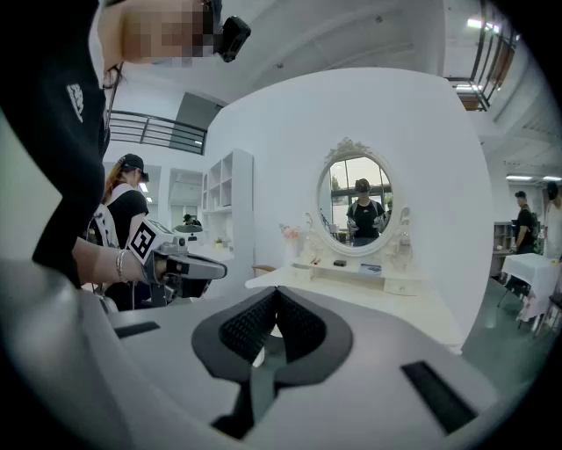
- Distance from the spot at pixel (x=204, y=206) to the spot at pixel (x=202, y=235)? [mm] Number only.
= 570
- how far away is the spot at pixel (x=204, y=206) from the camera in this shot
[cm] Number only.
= 194
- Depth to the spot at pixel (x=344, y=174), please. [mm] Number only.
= 782
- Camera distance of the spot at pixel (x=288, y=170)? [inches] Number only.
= 44
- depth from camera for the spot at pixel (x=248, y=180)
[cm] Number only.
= 145
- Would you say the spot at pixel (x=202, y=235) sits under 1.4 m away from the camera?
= Nope
